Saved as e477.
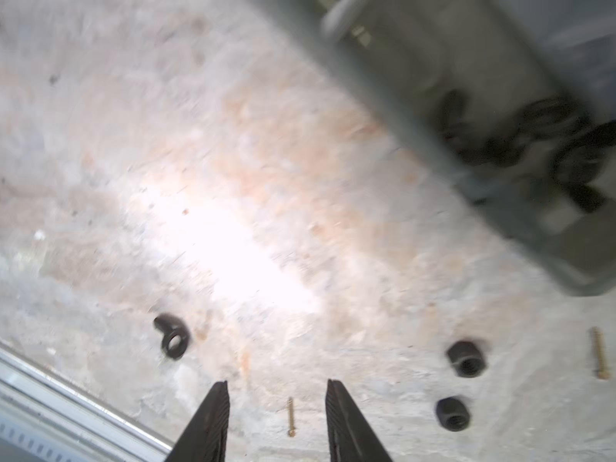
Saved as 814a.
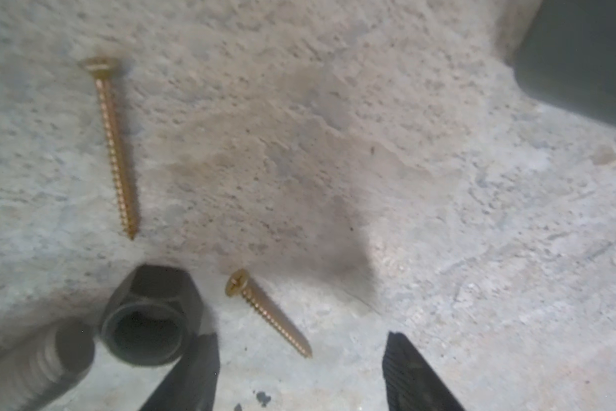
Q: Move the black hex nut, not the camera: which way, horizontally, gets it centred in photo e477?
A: Left
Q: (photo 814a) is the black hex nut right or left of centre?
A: Left
